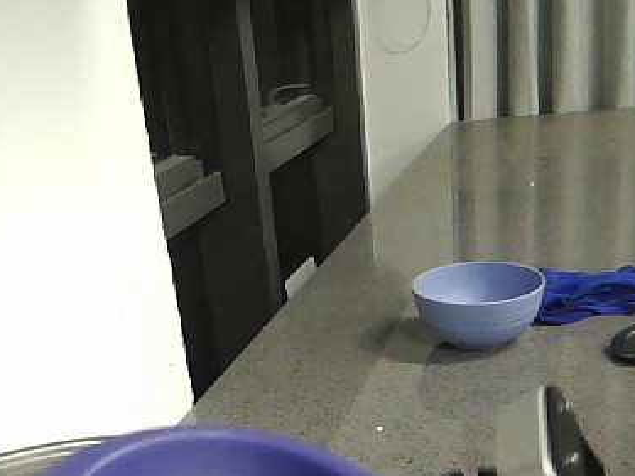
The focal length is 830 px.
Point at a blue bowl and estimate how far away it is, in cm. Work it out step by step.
Location: (477, 306)
Edge pixels: (417, 305), (539, 305)
Size in the image = 539 - 417 = 122 px
Physical size: about 12.7 cm
Distance = focal length * physical size / size in the image = 830 * 12.7 / 122 = 86.4 cm
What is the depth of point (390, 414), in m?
0.83
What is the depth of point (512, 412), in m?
0.38
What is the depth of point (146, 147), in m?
0.80
